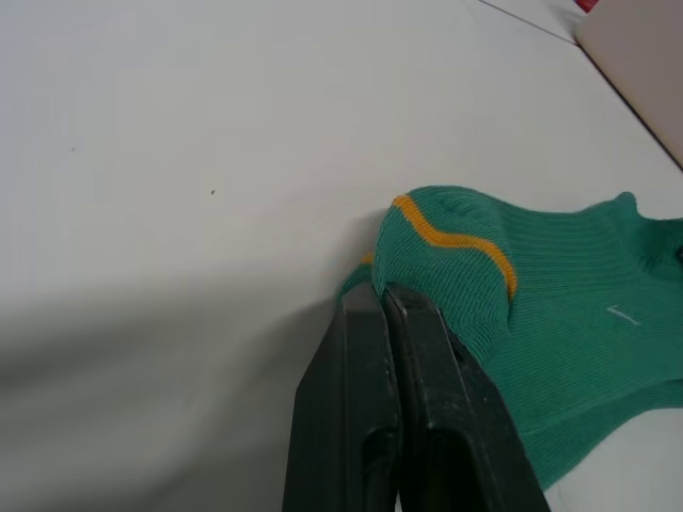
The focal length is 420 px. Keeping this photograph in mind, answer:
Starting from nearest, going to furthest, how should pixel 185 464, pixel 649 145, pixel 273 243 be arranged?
pixel 185 464 → pixel 273 243 → pixel 649 145

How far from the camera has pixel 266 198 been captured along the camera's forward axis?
126 millimetres

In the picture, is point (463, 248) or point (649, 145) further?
point (649, 145)

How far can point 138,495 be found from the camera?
0.079 m

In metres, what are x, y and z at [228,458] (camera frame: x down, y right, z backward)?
(0.042, -0.023, -0.087)

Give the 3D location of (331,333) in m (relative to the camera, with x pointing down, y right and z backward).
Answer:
(0.014, -0.002, -0.074)

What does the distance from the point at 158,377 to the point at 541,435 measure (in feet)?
0.320

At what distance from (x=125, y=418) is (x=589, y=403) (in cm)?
12.2

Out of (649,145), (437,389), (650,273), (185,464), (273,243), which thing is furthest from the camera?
(649,145)

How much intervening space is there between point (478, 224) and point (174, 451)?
0.318ft

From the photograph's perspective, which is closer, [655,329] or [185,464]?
[185,464]

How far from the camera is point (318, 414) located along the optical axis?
61 mm

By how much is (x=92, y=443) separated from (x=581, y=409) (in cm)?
12.3

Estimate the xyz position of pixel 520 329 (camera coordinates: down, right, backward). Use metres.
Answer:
(0.022, 0.053, -0.124)

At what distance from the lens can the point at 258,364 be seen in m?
0.100

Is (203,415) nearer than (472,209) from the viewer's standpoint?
Yes

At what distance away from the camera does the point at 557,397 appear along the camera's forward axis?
0.379ft

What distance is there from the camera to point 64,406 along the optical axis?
0.264ft

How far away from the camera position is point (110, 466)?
0.259 feet

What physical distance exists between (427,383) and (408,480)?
0.014 meters

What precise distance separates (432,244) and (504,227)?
0.132 ft

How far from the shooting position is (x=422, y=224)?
0.381ft

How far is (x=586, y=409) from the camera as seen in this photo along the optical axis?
0.119 metres
